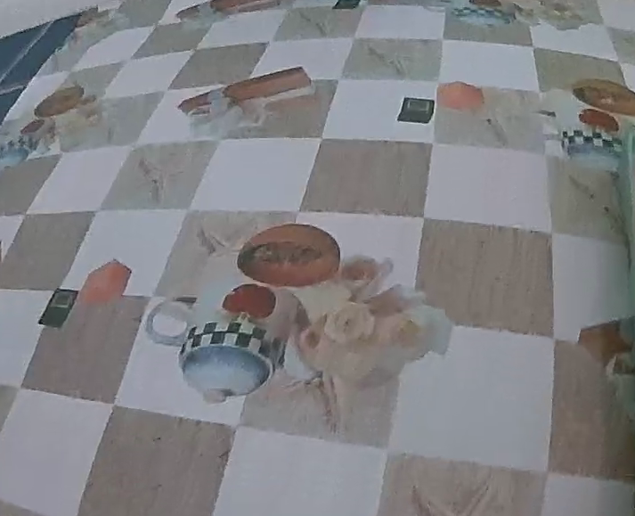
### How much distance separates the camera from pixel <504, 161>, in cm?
29.0

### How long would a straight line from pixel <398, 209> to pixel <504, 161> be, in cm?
7.0

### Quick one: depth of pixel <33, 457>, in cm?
22.7

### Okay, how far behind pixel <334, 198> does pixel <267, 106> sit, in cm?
6.2

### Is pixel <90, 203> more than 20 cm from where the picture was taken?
yes

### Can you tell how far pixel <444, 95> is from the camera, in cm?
33.2

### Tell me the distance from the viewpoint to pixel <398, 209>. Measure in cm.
27.9

